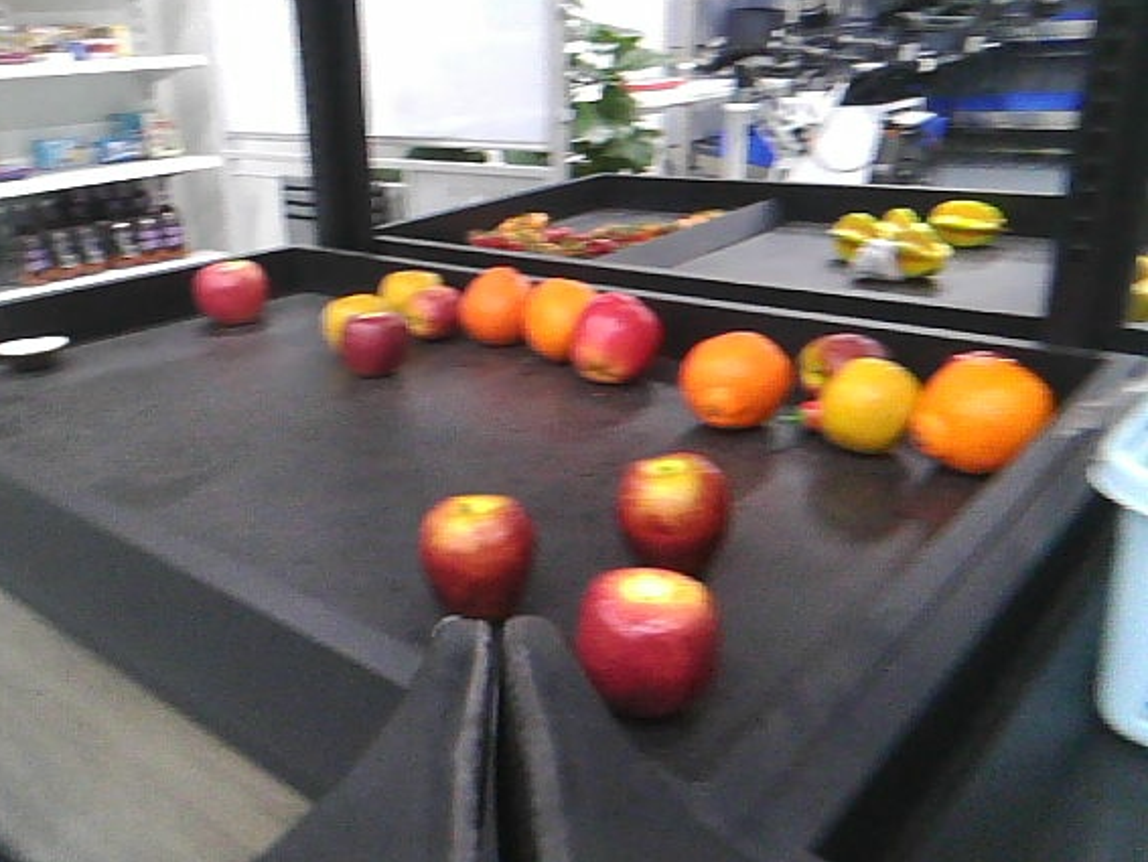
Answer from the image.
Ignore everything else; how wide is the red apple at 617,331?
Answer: 8.8 centimetres
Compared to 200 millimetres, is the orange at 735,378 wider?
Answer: no
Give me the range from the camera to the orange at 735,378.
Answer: 89.7 centimetres
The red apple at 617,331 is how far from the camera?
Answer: 104.1 centimetres
